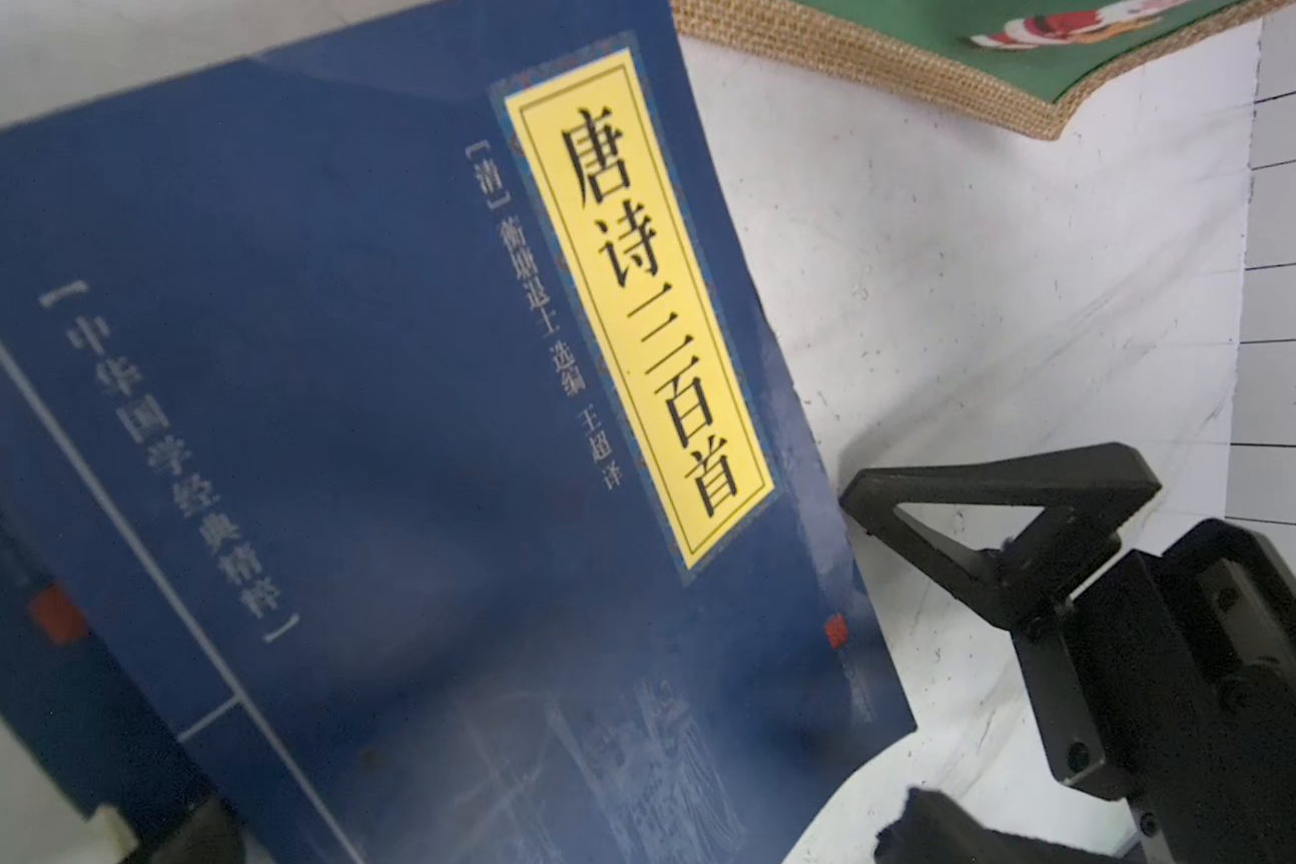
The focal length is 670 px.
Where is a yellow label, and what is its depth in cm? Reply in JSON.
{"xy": [584, 130], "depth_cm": 11.6}
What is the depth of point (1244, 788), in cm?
14.8
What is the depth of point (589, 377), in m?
0.121
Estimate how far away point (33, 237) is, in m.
0.072
